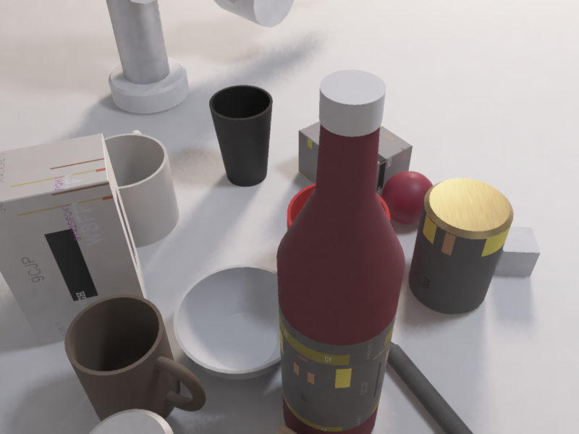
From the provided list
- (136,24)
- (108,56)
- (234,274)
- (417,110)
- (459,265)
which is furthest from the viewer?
(108,56)

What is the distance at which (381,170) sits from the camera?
615mm

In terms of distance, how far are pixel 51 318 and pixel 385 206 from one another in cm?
30.7

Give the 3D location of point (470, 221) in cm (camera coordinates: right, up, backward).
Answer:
(14.7, -0.4, -46.9)

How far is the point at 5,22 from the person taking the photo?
99.2 cm

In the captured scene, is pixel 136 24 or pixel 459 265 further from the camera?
pixel 136 24

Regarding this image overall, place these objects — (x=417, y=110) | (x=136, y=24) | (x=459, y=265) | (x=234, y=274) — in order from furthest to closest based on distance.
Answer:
(x=417, y=110) > (x=136, y=24) > (x=234, y=274) > (x=459, y=265)

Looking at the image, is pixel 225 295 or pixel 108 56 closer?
pixel 225 295

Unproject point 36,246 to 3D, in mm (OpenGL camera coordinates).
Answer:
(-193, -22, -440)

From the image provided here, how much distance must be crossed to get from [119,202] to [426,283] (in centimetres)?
27.9

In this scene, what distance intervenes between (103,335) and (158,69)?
1.381 ft

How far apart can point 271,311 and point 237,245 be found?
0.100m

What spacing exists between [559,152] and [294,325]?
51.2cm

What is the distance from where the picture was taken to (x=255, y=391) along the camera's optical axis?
0.482 metres

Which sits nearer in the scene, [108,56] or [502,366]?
[502,366]

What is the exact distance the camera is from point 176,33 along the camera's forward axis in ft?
3.124

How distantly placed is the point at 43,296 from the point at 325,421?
25.2 cm

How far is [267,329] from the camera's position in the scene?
522 mm

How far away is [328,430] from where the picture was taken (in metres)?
0.414

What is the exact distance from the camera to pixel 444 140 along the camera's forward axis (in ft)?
2.397

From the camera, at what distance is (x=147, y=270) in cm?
58.0

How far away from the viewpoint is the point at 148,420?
0.324 metres

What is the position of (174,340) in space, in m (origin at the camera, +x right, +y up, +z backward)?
(-0.104, -0.112, -0.520)
